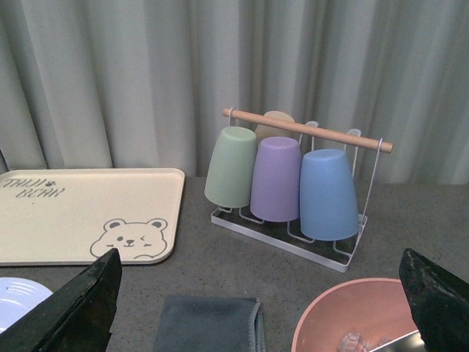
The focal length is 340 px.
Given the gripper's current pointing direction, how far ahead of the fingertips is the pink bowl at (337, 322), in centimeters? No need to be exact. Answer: 15
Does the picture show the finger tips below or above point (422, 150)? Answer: below
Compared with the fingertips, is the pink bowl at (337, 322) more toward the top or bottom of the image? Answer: bottom
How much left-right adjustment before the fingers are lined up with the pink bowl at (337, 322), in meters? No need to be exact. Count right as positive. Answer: 0.10
